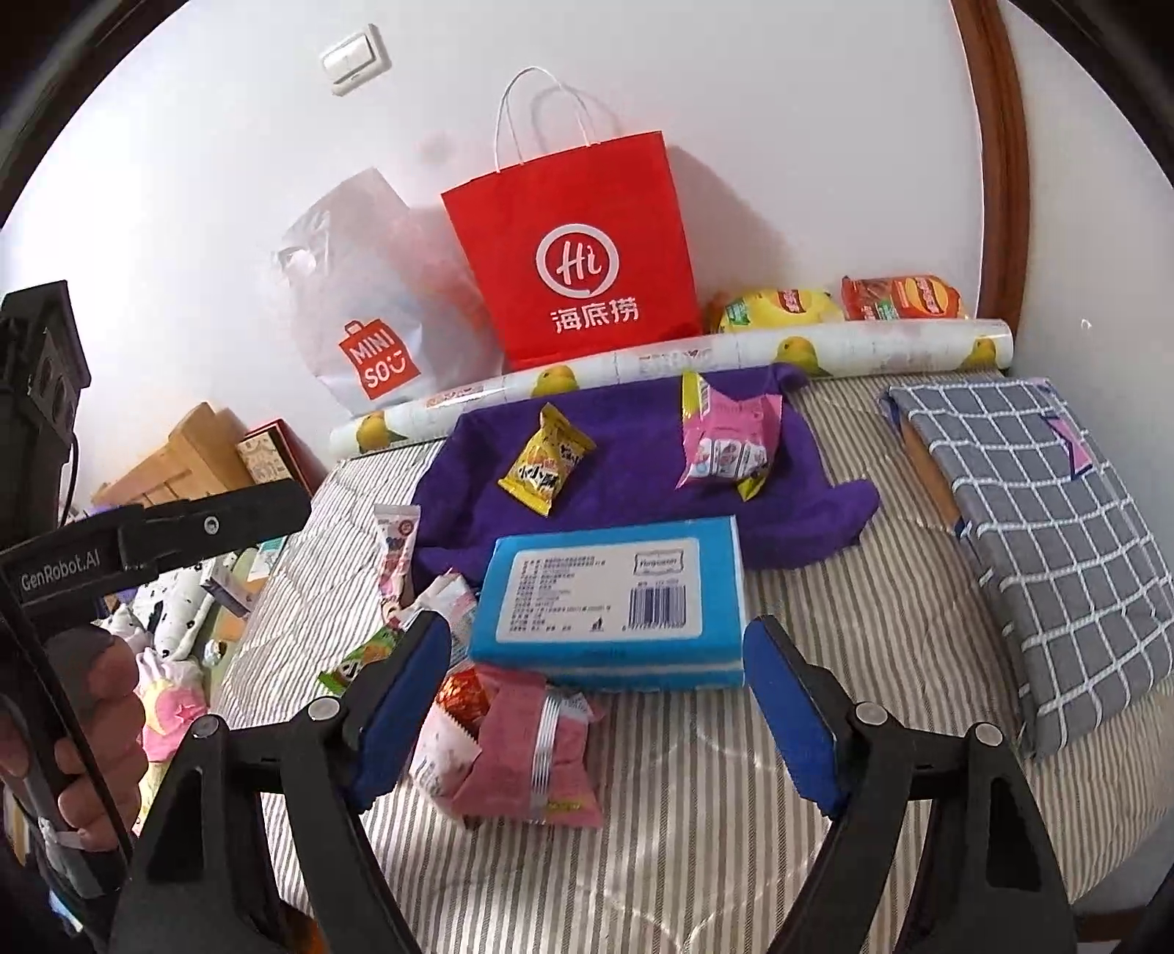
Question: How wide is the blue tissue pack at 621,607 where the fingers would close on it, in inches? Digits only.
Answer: 3.8

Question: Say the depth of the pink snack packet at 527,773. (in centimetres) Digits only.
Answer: 19.8

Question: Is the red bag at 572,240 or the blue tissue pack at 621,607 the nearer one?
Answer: blue tissue pack

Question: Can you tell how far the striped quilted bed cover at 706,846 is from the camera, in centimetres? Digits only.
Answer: 18.3

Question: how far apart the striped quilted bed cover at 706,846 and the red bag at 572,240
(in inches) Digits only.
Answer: 19.6

